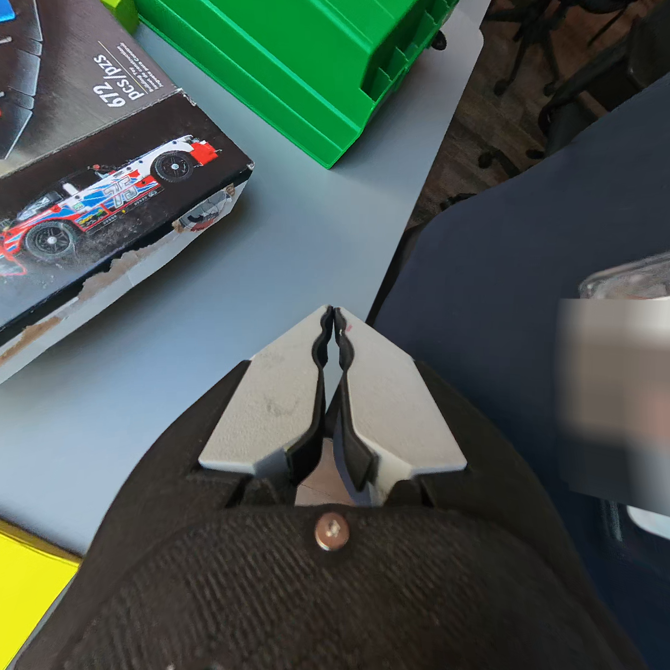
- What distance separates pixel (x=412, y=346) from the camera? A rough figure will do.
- approximately 0.22m
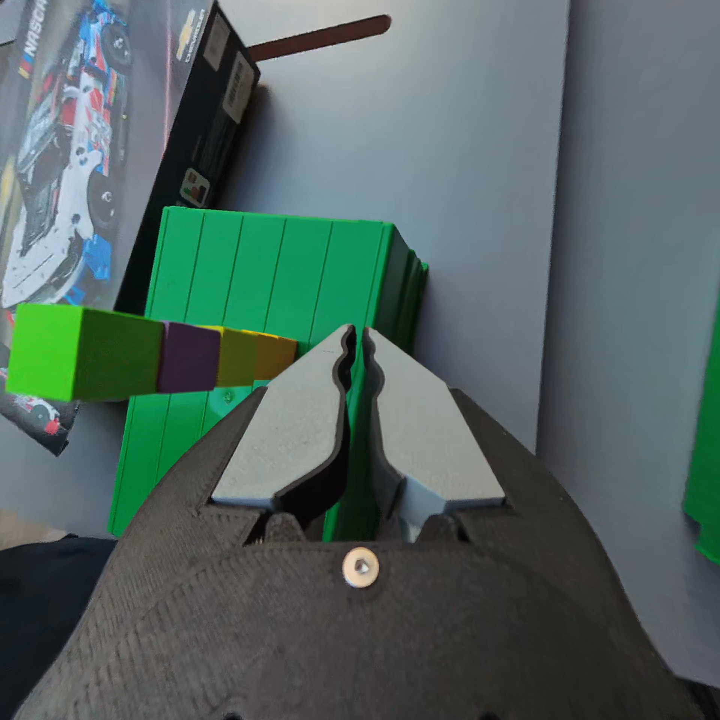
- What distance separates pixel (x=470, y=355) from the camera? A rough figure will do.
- approximately 0.27m
